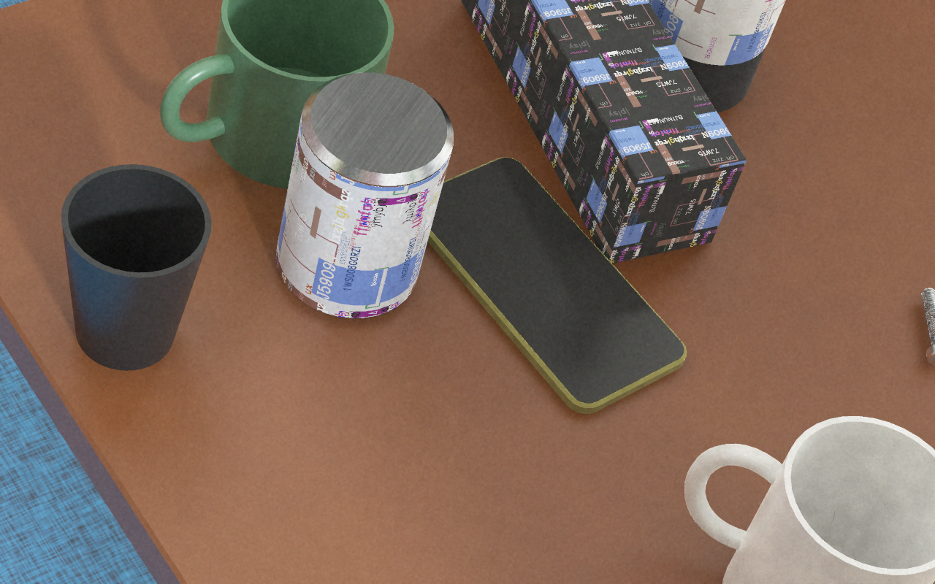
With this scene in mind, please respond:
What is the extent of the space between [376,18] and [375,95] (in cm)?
10.4

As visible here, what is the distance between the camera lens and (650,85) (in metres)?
1.13

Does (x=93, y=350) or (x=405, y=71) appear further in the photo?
(x=405, y=71)

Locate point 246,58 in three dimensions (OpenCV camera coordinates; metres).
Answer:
(-0.111, -0.117, 1.066)

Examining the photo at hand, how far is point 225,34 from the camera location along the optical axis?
107.5cm

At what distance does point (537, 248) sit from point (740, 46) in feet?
0.57

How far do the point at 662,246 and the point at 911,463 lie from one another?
8.59 inches

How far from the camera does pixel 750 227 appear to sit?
1.17 metres

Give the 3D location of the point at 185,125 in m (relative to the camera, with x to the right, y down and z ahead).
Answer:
(-0.145, -0.086, 1.097)

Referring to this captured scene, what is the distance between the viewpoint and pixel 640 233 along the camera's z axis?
1122 mm

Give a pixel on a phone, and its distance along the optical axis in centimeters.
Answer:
(551,287), 110.5 centimeters

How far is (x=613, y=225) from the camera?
1117mm

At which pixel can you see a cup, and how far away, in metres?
(134, 239), 1.031 metres

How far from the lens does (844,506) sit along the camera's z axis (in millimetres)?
1017

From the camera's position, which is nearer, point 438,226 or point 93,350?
point 93,350

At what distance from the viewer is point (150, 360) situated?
103.0 cm

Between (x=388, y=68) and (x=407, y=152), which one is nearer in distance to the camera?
(x=407, y=152)

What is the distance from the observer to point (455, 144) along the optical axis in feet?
3.83
